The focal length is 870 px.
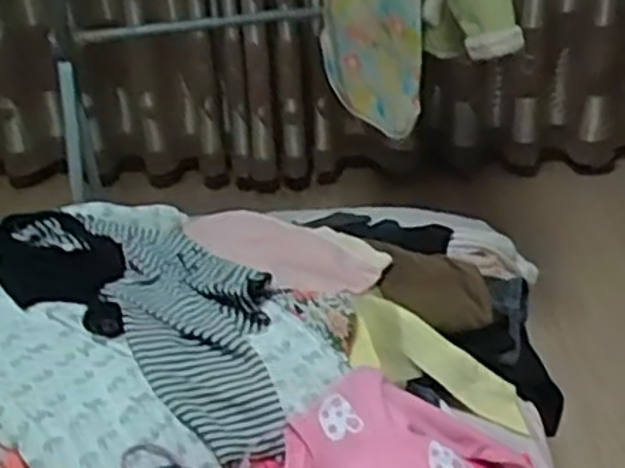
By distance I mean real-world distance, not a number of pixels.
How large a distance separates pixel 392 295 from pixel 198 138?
144.5 cm

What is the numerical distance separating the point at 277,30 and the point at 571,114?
3.552ft

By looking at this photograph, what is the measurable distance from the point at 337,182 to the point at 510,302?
1300 mm

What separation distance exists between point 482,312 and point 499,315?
3.5 cm

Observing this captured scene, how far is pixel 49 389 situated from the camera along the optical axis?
77.8cm

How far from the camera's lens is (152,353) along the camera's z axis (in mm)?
847

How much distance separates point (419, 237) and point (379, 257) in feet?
0.704

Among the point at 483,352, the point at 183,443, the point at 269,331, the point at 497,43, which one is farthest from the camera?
the point at 497,43

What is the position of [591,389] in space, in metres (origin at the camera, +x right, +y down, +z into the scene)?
(0.612, 0.341, 1.883)

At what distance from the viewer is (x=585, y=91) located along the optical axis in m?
2.488

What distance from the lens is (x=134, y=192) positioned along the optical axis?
2330mm

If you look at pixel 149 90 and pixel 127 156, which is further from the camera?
pixel 127 156

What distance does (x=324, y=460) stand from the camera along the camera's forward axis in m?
0.824

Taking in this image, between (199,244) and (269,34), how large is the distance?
0.928m

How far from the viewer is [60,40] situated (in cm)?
152.8

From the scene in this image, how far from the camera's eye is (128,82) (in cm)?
217.8

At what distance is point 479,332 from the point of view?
1.121 meters

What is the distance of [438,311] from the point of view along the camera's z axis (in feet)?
3.601

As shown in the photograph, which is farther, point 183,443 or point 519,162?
point 519,162

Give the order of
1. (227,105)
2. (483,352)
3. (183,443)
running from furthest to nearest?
(227,105), (483,352), (183,443)

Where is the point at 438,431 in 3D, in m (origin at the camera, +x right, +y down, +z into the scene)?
(0.131, 0.206, 0.901)

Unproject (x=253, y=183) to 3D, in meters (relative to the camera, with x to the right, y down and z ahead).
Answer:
(-0.161, -0.138, 2.394)

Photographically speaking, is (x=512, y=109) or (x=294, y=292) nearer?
(x=294, y=292)
